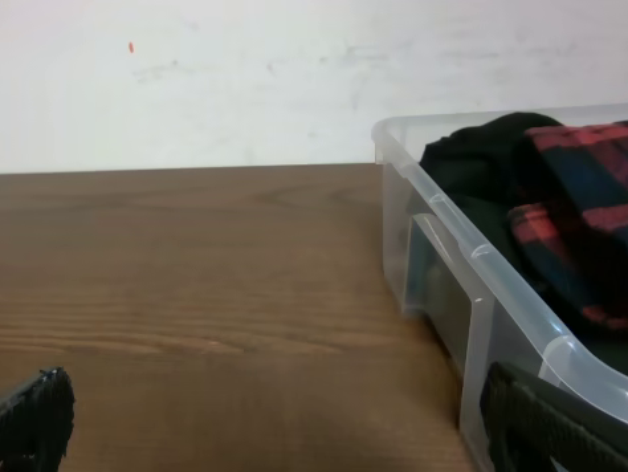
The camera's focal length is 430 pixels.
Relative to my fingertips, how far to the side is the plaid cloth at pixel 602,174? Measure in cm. Should be 17.8 cm right.
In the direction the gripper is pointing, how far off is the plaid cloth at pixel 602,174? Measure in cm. 14.7 cm or so.
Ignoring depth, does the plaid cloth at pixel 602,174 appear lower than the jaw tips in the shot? No.
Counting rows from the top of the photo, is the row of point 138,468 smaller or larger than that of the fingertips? The row number is larger for point 138,468.
